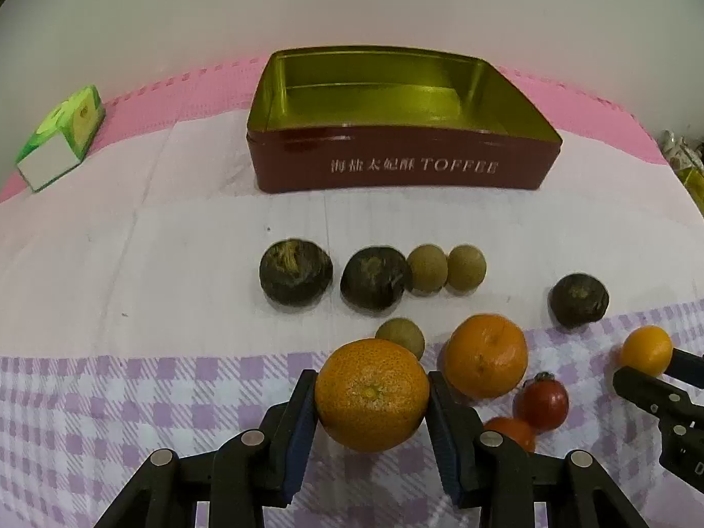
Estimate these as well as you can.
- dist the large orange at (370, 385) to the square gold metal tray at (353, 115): 25.7 centimetres
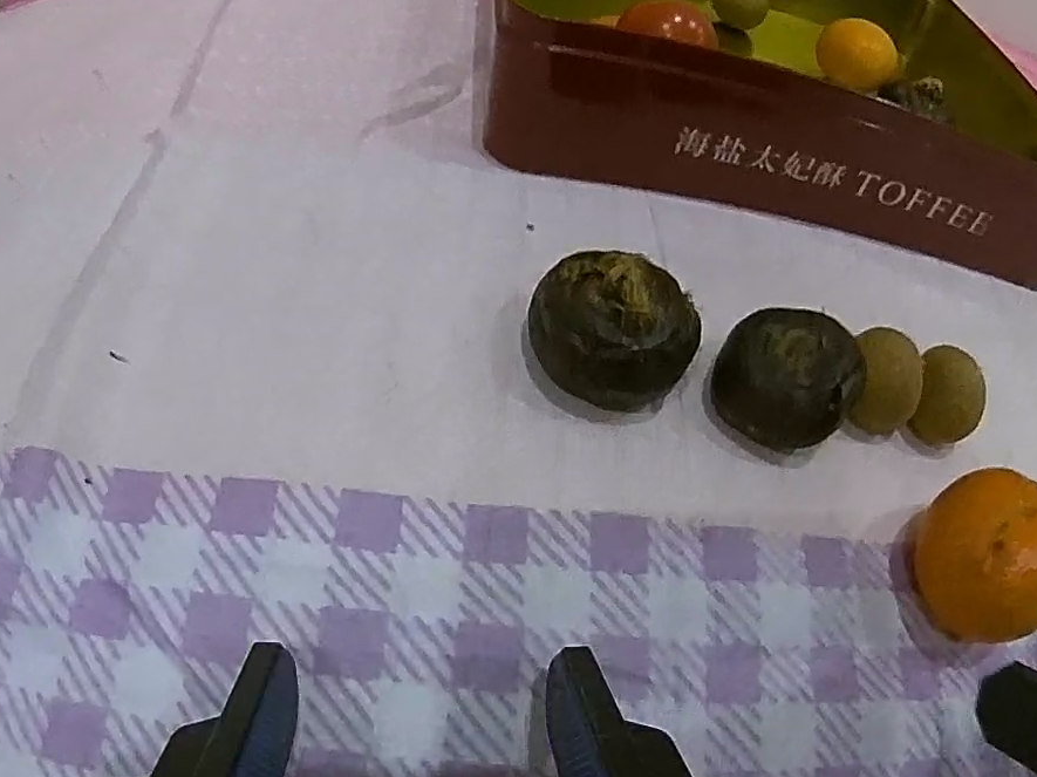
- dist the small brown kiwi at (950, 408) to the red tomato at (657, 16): 12.7 centimetres
